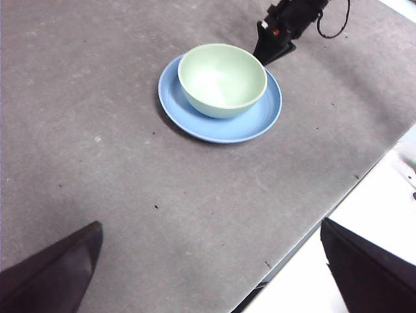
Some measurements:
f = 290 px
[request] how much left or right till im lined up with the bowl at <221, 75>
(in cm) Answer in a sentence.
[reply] The side offset from the fingertips to the bowl at <221, 75> works out to 1.3 cm right.
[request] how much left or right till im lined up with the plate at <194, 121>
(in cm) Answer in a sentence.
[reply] The side offset from the fingertips to the plate at <194, 121> works out to 2.9 cm left.
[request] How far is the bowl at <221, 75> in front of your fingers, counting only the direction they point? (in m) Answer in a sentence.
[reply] Along where the gripper points, the separation between its tips and the bowl at <221, 75> is 0.448 m.
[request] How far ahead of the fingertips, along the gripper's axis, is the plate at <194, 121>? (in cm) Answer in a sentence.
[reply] Along the tool axis, the plate at <194, 121> sits beyond the tool tip by 35.6 cm.
